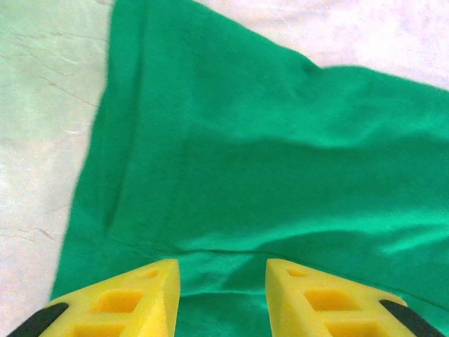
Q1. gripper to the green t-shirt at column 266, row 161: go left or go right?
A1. right

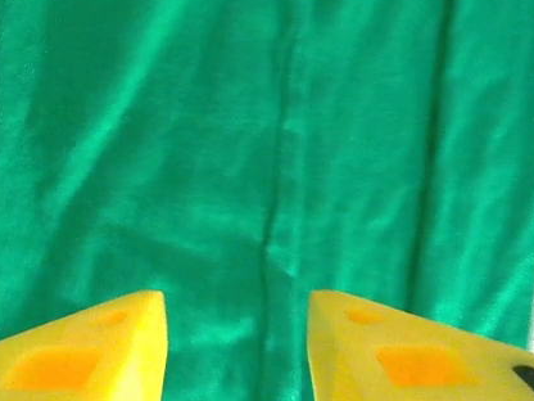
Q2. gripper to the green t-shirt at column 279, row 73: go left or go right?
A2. right

